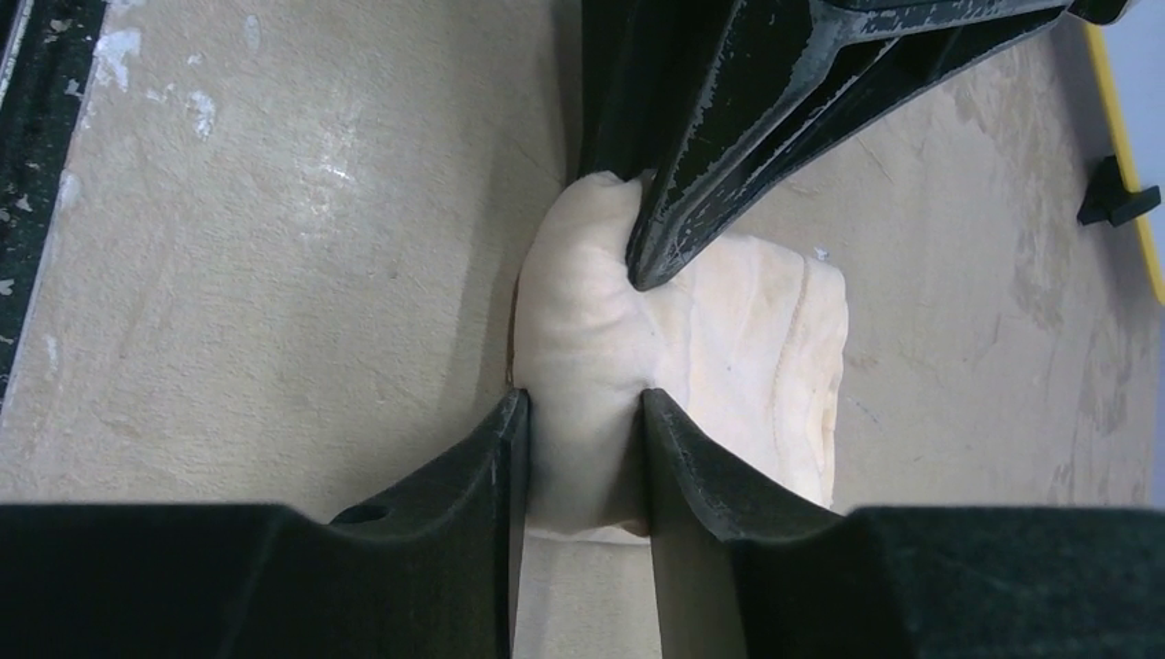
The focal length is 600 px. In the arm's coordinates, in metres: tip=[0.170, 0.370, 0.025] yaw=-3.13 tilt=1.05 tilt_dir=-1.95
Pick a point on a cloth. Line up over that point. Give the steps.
Cloth: at (730, 337)
Going straight down, the gripper lands at: (587, 400)
Gap right in the image ≈ 0.056 m
Gap up in the image ≈ 0.017 m
Image right, in the arm's axes = (cos(yaw), sin(yaw)) = (cos(-3.13), sin(-3.13)) = (-1.000, -0.012)
Image up, in the arm's axes = (-sin(yaw), cos(yaw)) = (0.012, -1.000)
Move = gap right × image right + gap up × image up = 0.056 × (-1.000, -0.012) + 0.017 × (0.012, -1.000) = (-0.056, -0.018) m
New position = tip + move = (0.170, 0.370) + (-0.056, -0.018) = (0.114, 0.352) m
Length of the move = √((-0.056)² + (-0.018)²) = 0.059 m
Lined up to begin with (within 0.02 m)? 0.059 ≥ 0.02, so no
